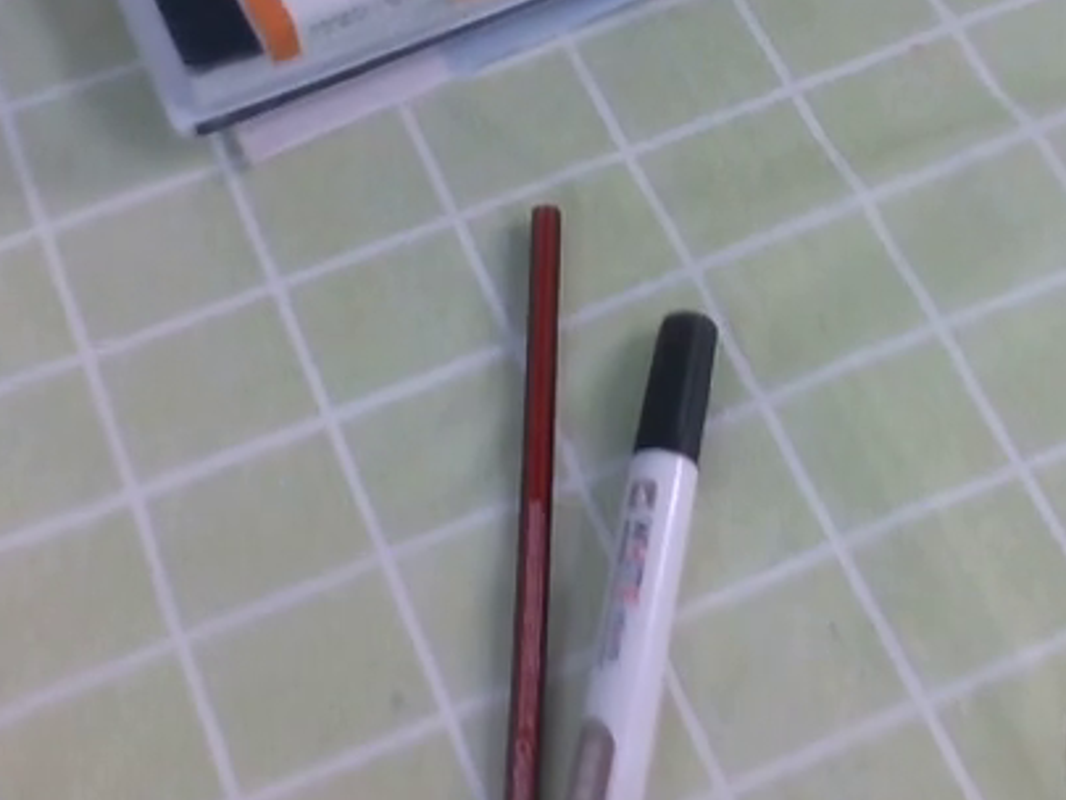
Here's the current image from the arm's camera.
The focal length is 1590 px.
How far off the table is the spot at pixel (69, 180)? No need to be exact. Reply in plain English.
The spot at pixel (69, 180) is 0 centimetres above the table.
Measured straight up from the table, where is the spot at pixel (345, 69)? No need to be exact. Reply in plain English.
Measured up from the table, the spot at pixel (345, 69) is at 2 centimetres.
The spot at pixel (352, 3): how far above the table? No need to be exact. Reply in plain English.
The spot at pixel (352, 3) is 5 centimetres above the table.
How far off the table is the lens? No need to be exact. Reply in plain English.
The camera is 35 centimetres above the table.
